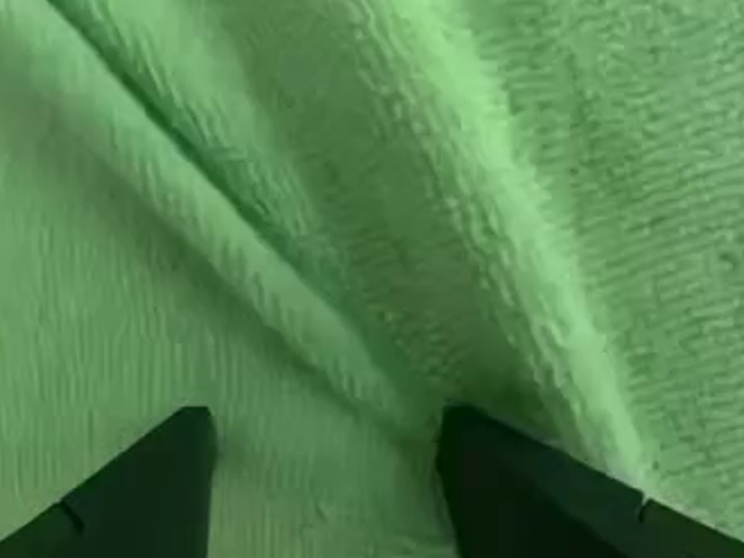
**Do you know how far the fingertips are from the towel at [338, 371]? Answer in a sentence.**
The distance separating the towel at [338, 371] from the fingertips is 1.4 cm.

